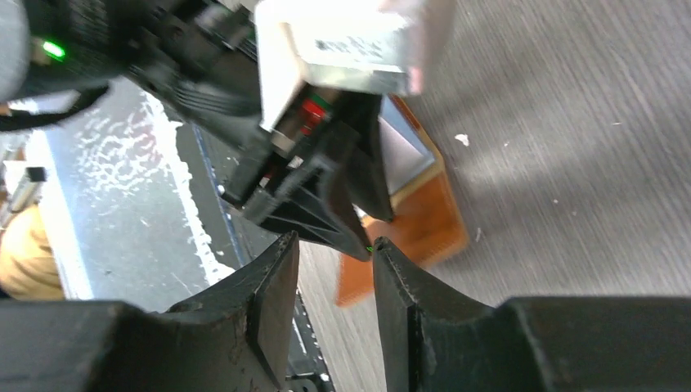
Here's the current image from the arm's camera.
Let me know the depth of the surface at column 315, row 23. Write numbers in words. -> Ten centimetres
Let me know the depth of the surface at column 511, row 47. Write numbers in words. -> Twenty-two centimetres
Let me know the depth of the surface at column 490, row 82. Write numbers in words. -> Twenty-two centimetres
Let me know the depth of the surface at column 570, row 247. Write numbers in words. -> Twenty-one centimetres
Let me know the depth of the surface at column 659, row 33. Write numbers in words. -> Eighteen centimetres
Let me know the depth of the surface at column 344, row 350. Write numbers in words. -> Thirty-one centimetres
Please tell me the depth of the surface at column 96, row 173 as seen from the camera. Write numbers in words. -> Fifty-three centimetres
